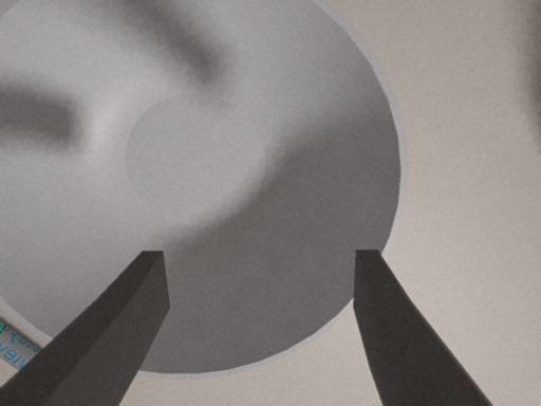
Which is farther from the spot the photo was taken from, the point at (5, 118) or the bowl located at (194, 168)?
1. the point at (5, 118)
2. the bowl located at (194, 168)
2

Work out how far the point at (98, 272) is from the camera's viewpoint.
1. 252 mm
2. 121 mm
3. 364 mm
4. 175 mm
4

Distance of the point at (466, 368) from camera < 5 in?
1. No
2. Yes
1

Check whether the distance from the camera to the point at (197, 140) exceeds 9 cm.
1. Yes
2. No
1

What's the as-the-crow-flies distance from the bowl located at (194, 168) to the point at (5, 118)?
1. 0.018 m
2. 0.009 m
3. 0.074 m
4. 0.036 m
3

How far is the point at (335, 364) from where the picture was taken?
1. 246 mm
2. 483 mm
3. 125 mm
1

